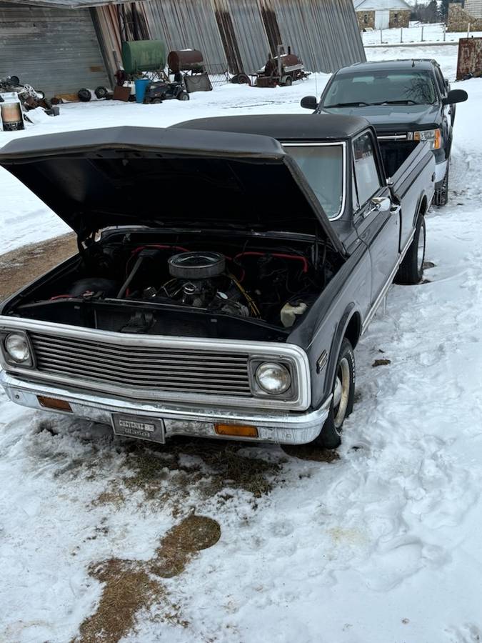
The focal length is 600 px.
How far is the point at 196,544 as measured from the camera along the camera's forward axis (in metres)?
2.97

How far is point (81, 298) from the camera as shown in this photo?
11.4 ft

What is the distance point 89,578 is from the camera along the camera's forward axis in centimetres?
280

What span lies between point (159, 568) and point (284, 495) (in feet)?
2.55

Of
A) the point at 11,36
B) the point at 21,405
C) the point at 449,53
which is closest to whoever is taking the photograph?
the point at 21,405

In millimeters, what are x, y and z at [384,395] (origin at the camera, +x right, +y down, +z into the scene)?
(972, 500, 4078)

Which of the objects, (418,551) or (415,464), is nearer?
(418,551)

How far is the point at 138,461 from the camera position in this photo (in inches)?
142

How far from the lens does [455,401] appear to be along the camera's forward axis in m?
3.92

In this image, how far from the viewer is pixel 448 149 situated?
8516mm

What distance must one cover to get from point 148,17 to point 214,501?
944 inches

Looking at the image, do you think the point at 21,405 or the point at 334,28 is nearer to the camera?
the point at 21,405

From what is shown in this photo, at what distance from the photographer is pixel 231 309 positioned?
11.5ft

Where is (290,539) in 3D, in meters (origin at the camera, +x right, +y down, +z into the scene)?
(0.24, 1.06, 2.95)

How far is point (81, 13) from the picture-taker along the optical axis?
2173 cm

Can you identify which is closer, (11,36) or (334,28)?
(11,36)

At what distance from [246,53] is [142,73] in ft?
19.5

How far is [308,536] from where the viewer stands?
2.95 metres

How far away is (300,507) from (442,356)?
1.93 metres

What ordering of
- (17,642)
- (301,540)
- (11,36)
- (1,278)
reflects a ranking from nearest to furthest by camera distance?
(17,642) → (301,540) → (1,278) → (11,36)

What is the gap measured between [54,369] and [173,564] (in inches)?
50.7

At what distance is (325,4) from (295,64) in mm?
6103

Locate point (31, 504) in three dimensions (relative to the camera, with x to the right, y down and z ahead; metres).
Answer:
(-1.14, 0.99, 3.28)
